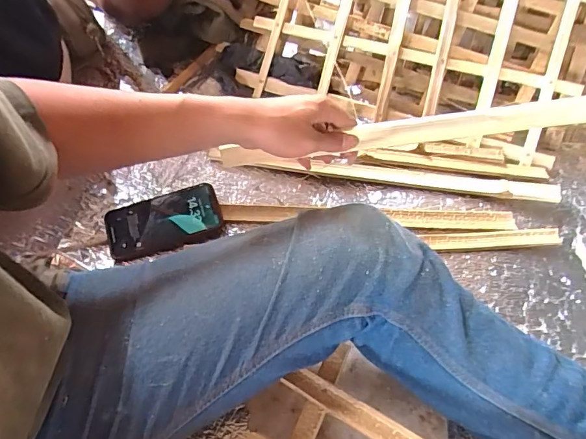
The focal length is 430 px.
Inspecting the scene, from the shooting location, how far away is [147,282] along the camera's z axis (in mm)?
423

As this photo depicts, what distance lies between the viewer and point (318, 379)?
45.9cm

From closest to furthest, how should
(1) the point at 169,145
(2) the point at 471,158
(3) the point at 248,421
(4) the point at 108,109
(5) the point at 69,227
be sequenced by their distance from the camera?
(4) the point at 108,109 → (1) the point at 169,145 → (3) the point at 248,421 → (5) the point at 69,227 → (2) the point at 471,158

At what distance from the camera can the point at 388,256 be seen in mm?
431

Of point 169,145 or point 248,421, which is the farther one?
point 248,421

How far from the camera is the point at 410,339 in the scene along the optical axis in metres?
0.446

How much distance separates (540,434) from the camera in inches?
16.94

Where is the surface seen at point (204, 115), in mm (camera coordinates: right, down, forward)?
(-80, -95, 390)

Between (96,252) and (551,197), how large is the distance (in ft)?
2.123

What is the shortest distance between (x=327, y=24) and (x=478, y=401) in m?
0.608

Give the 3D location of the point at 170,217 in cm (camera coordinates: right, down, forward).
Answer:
(-17.3, -0.2, 60.4)

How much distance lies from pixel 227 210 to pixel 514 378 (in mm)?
413

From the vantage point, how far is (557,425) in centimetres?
42.9

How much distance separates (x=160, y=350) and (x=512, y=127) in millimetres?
416

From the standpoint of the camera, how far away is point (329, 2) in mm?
722

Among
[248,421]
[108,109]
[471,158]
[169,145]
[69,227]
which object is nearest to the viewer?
[108,109]

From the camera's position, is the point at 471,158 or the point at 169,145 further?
the point at 471,158

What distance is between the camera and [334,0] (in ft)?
2.354

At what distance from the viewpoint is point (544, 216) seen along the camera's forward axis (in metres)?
0.639

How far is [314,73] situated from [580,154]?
45.9 cm

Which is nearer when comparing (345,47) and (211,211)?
(211,211)

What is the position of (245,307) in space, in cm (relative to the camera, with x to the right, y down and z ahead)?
(-4.5, 8.3, 40.4)

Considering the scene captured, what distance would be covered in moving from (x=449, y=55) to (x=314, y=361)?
0.510 meters
